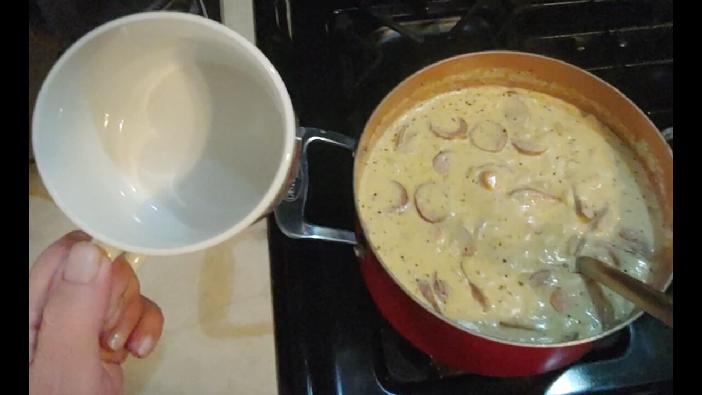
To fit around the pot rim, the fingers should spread 23 cm.
